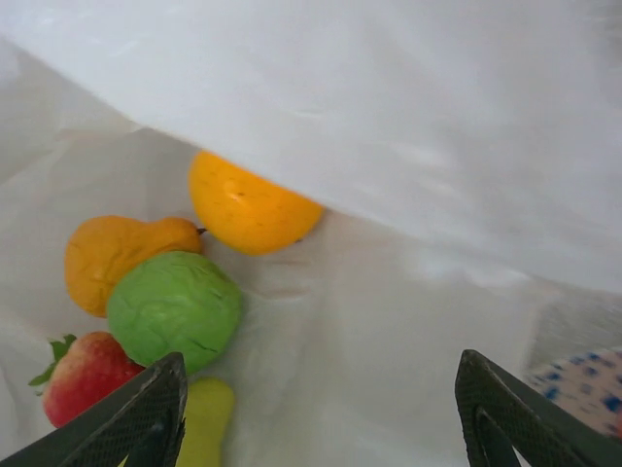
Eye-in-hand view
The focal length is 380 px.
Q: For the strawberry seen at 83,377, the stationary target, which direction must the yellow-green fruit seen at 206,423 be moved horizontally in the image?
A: Left.
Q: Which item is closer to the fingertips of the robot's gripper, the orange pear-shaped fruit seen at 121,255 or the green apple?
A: The green apple.
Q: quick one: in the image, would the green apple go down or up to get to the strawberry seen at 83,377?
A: Down.
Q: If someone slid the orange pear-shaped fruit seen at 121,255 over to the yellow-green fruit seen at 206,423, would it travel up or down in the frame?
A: Down.
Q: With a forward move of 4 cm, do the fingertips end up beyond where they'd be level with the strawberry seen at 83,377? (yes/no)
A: No.
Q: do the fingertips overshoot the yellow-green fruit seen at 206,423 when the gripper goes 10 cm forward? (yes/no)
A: Yes.
